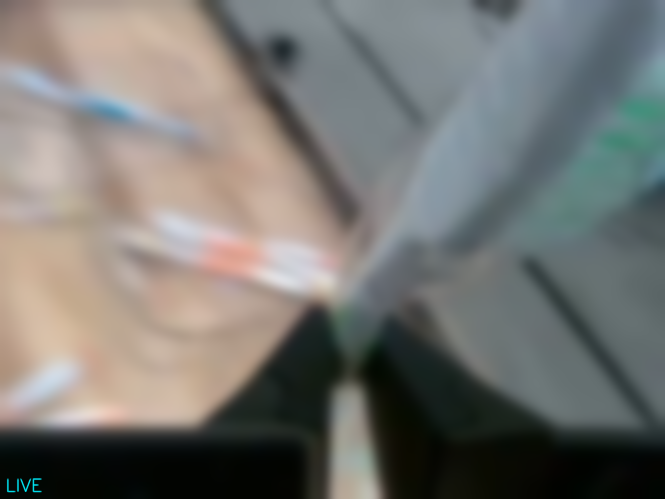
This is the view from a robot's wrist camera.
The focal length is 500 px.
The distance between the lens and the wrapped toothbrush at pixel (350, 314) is 0.096 meters.
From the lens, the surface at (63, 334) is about 0.366 meters away.
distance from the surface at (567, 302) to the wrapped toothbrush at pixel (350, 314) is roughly 2.195 meters
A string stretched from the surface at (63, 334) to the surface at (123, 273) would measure 0.069 meters.
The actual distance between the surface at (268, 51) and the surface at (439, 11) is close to 2.506 meters.
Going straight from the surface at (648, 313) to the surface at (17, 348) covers 2.503 meters.
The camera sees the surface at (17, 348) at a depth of 0.348 meters.
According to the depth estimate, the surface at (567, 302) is 2.072 meters from the camera.
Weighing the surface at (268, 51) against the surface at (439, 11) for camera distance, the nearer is the surface at (268, 51).
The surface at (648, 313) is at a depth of 2.263 meters.
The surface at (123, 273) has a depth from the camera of 0.411 meters.
